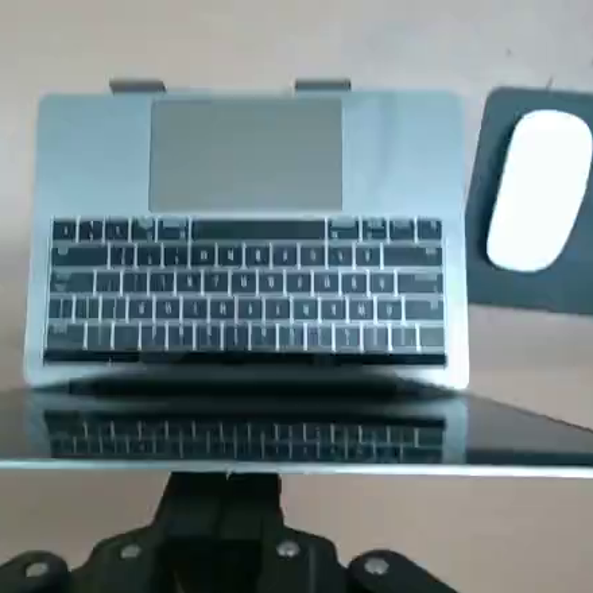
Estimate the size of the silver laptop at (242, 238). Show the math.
Real size ~ 30.0 cm
Edges: (32, 237), (462, 240)
Apparent size = sqrt((462 - 32)**2 + (240 - 237)**2) = 430 px
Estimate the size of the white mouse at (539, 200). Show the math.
Real size ~ 11.4 cm
Edges: (522, 271), (561, 112)
Apparent size = sqrt((561 - 522)**2 + (271 - 112)**2) = 164 px
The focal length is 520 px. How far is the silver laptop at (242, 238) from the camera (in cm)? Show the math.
Depth = focal length * real size / apparent size = 520 * 30.0 / 430 = 36.3 cm
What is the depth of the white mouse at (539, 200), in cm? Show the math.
Depth = focal length * real size / apparent size = 520 * 11.4 / 164 = 36.1 cm
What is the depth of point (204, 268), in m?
0.361
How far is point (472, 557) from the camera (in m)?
0.481
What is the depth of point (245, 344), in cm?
35.5
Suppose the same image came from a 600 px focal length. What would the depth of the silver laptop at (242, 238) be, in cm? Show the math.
Depth = focal length * real size / apparent size = 600 * 30.0 / 430 = 41.9 cm
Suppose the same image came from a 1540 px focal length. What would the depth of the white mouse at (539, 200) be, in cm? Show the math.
Depth = focal length * real size / apparent size = 1540 * 11.4 / 164 = 107.0 cm
